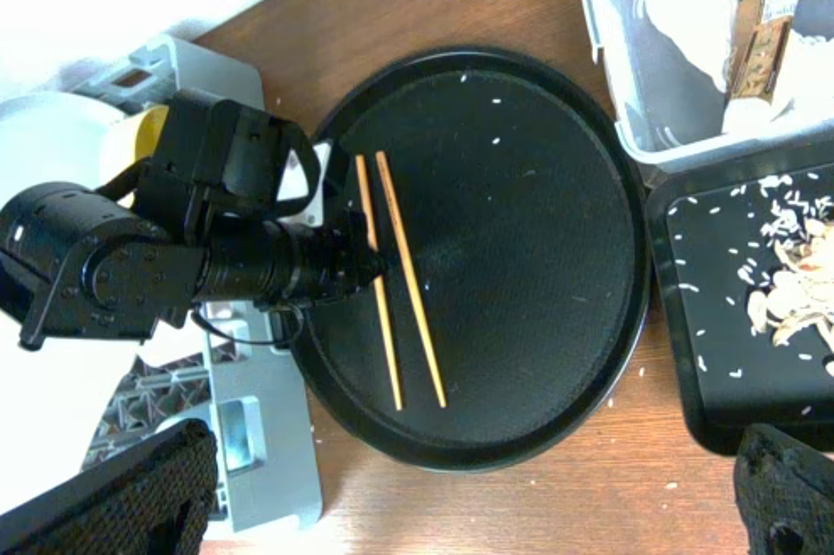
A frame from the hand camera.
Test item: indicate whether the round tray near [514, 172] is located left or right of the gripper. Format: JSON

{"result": "right"}

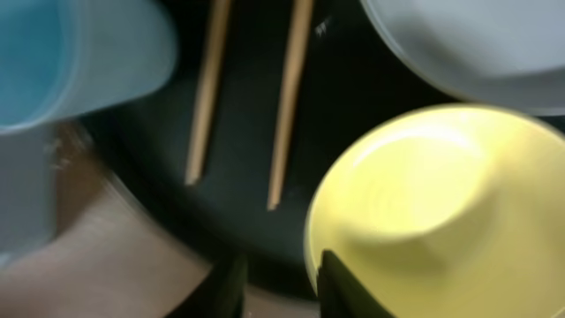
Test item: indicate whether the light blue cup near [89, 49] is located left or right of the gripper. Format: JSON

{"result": "left"}

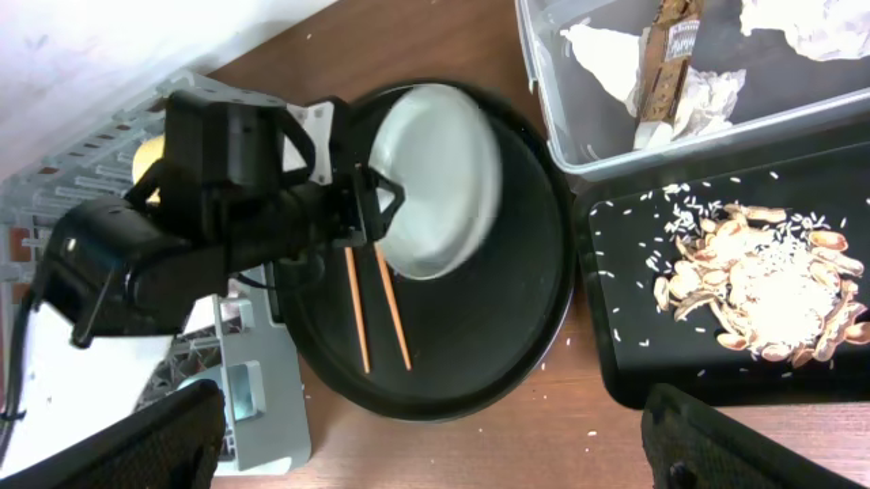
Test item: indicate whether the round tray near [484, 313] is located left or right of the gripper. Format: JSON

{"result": "right"}

